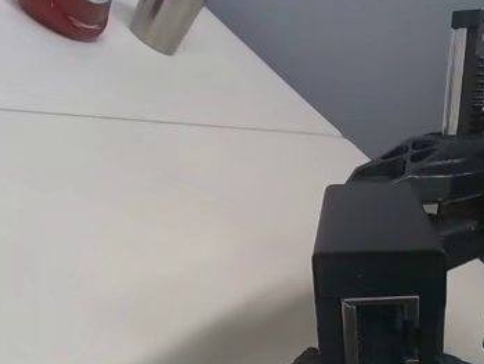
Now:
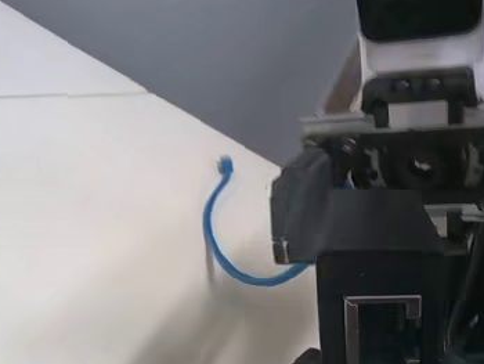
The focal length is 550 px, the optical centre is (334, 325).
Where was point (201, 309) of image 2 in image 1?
hidden
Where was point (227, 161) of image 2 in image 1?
hidden
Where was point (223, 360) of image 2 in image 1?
out of view
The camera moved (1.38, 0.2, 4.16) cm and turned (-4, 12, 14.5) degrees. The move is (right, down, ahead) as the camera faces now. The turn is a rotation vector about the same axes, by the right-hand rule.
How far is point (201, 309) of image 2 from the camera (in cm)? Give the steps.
Match in image 1: hidden, so can't triangulate
Depth by eye: about 30.1 cm
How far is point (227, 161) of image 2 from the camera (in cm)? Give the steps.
Match in image 1: hidden, so can't triangulate
Depth by eye: about 53.5 cm
